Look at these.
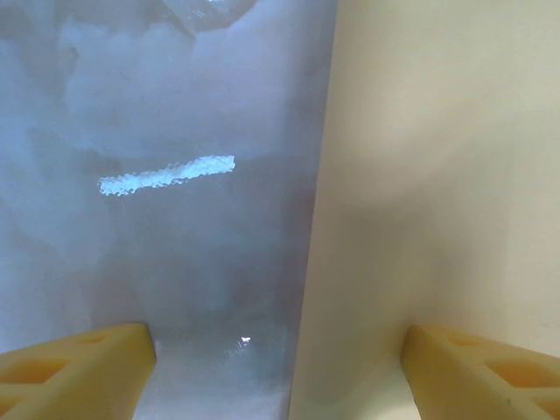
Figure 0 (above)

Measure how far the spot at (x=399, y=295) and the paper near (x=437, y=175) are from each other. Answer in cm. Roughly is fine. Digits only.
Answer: 3
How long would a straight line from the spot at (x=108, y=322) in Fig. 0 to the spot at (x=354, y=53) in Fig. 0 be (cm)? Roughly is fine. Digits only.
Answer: 9
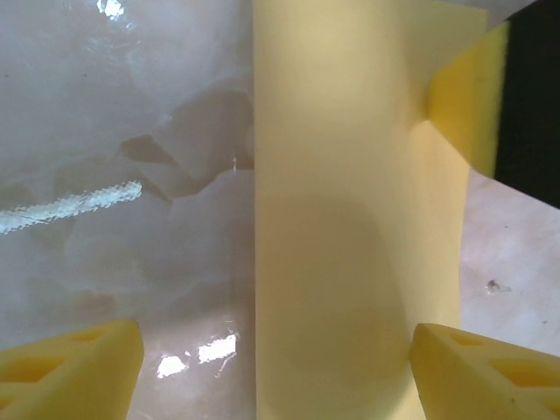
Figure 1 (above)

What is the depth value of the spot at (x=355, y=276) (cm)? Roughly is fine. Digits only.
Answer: 12
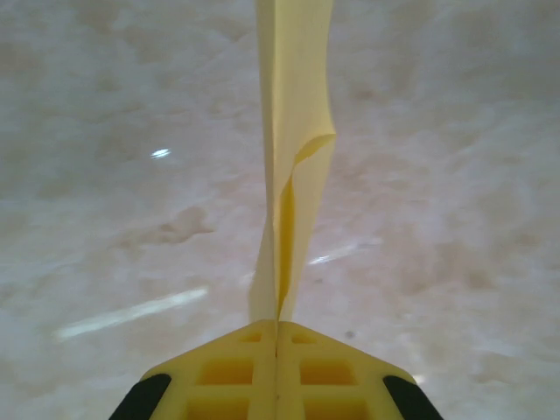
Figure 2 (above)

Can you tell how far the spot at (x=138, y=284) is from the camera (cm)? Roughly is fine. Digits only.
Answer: 28
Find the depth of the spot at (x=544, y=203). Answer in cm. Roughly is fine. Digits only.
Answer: 36
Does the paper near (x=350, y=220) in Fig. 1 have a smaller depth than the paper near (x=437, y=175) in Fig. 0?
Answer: No
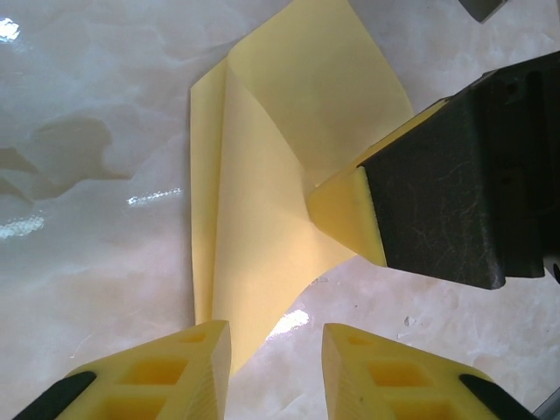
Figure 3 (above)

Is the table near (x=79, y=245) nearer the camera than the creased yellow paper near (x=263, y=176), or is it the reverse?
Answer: table
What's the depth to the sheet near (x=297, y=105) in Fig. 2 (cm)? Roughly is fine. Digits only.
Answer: 34
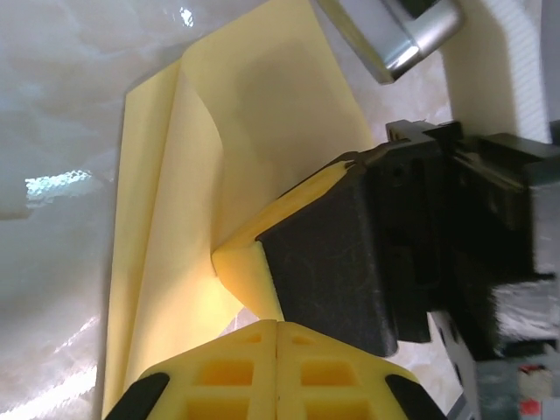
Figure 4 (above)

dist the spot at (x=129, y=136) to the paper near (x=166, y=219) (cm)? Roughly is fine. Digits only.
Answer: 3
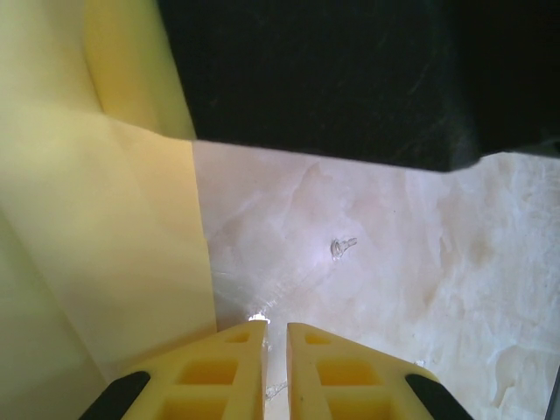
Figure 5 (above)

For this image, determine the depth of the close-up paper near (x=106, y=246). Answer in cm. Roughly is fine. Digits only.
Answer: 8
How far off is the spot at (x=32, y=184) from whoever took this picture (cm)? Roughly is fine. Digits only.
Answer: 7
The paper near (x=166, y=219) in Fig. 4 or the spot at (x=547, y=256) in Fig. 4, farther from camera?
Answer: paper near (x=166, y=219) in Fig. 4
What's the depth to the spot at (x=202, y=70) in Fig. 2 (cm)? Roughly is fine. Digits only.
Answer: 32
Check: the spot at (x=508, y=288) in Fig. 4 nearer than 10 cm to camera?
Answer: Yes
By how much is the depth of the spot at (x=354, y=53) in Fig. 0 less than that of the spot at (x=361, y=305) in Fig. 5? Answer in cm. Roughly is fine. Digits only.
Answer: 5
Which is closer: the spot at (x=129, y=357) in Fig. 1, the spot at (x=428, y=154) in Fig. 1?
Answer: spot at (x=129, y=357) in Fig. 1
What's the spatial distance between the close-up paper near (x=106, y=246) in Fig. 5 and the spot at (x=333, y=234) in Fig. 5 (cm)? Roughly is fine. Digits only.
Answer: 7
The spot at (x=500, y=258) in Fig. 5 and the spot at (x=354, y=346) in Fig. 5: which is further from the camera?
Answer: spot at (x=500, y=258) in Fig. 5
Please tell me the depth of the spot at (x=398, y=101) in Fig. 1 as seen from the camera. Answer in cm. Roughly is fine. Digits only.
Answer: 11
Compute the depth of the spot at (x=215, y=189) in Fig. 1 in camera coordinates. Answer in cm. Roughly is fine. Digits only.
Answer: 11
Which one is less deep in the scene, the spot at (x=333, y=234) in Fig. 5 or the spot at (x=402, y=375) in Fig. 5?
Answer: spot at (x=402, y=375) in Fig. 5
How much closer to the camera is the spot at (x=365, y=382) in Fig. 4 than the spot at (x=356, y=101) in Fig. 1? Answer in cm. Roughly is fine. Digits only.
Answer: 5
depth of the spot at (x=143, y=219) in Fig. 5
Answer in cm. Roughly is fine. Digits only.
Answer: 8
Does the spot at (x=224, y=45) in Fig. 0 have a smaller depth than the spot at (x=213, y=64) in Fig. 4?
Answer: Yes
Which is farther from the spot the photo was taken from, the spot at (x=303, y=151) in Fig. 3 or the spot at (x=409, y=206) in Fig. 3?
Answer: spot at (x=303, y=151) in Fig. 3
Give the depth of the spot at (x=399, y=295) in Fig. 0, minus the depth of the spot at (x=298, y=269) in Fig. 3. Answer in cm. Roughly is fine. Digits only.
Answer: -8
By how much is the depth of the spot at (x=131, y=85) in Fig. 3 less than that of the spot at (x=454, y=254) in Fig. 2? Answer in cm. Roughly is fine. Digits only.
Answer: 20
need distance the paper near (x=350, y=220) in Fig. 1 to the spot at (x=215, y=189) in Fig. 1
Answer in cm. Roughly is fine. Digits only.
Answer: 4
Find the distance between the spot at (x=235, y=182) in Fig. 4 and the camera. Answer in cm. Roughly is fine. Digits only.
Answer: 14
